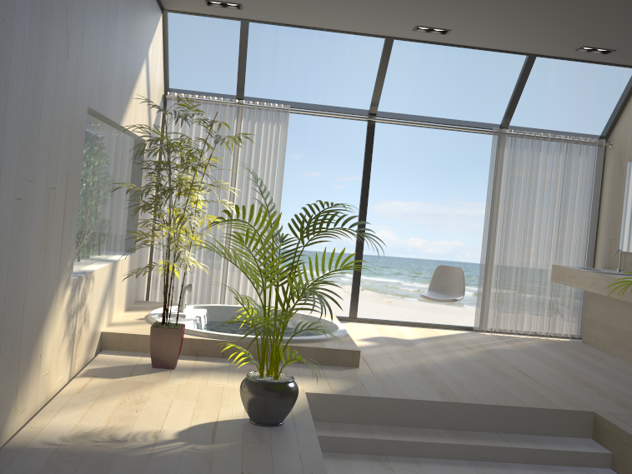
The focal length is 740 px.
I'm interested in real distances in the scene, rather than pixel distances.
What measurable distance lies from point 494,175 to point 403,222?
407 inches

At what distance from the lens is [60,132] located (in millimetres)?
3605

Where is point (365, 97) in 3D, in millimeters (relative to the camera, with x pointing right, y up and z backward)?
(1198, 3376, -17688)

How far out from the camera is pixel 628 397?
5.13 metres

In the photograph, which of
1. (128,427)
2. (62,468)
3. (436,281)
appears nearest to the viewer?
(62,468)

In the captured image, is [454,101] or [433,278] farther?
[454,101]

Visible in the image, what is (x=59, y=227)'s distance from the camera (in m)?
3.76

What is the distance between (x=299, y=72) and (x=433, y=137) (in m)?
3.56

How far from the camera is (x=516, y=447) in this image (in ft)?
14.2

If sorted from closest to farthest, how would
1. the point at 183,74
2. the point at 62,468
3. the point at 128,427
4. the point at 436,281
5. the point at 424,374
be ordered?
1. the point at 62,468
2. the point at 128,427
3. the point at 424,374
4. the point at 436,281
5. the point at 183,74

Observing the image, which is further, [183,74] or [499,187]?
[183,74]

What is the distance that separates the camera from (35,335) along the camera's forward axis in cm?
352

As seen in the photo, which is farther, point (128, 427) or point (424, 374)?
point (424, 374)

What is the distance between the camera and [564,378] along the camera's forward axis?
560cm

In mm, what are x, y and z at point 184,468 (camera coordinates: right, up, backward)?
(-536, -948, -3054)

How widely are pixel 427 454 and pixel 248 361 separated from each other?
1.31 meters

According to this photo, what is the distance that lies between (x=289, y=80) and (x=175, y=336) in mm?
13519

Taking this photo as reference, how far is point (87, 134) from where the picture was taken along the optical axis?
14.3 feet

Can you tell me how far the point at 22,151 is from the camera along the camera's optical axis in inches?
121

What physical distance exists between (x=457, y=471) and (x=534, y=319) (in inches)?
149

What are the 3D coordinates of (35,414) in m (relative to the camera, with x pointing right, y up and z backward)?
(-1.37, -0.87, -3.66)

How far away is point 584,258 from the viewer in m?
7.56

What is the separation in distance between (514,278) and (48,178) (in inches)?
207
